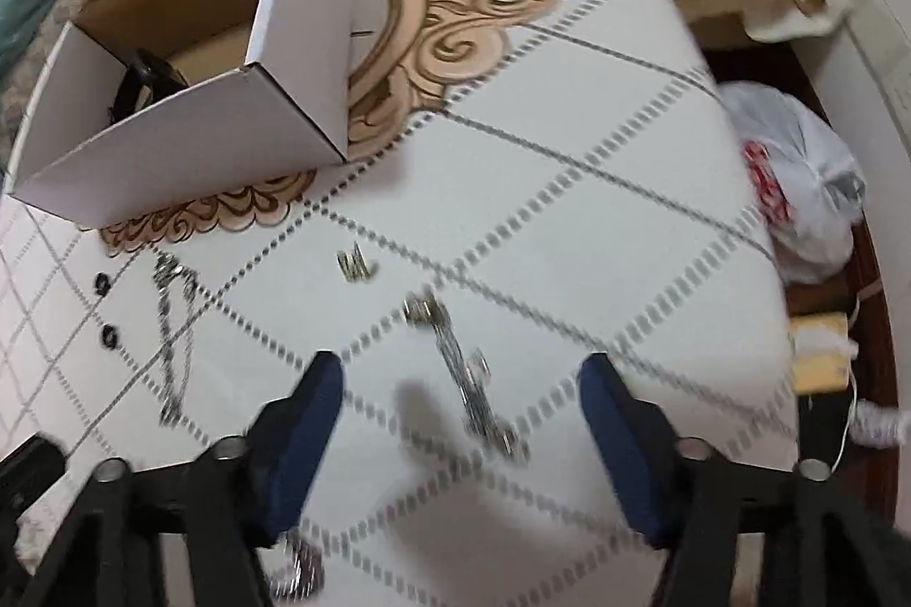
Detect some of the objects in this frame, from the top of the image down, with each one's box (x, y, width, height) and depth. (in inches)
1. black plastic object: [110, 49, 78, 75], 7.2 in
2. white plastic bag: [719, 82, 147, 201], 15.0 in
3. silver chain necklace: [153, 251, 45, 175], 7.2 in
4. silver chain necklace: [403, 289, 126, 175], 5.8 in
5. yellow box: [789, 313, 62, 83], 15.9 in

